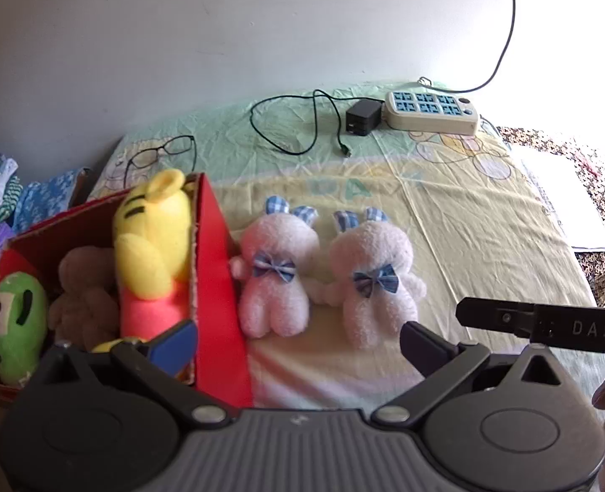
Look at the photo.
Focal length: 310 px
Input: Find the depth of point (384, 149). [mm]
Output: 460
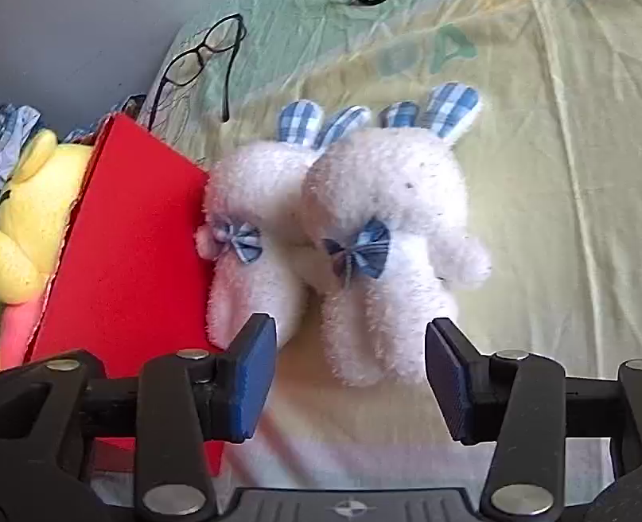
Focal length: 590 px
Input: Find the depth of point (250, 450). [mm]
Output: 324
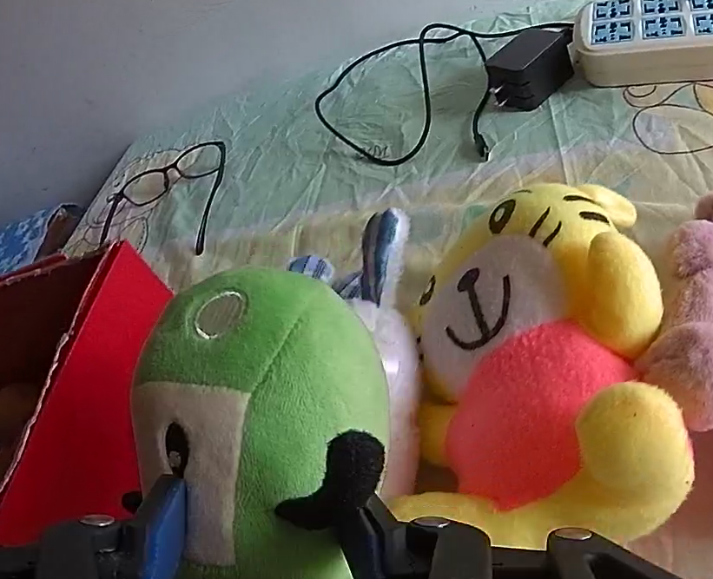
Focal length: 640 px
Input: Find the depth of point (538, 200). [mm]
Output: 276
